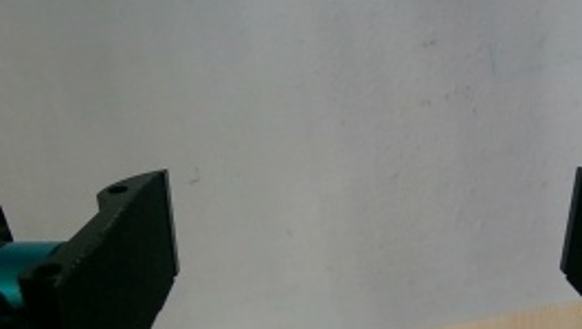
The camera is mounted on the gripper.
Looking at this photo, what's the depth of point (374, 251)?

about 9.3 in

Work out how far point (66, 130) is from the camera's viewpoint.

about 9.4 in

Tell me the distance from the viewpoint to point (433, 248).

about 9.2 in

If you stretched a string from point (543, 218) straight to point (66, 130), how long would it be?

about 9.3 in

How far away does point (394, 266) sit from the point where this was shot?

about 9.4 in

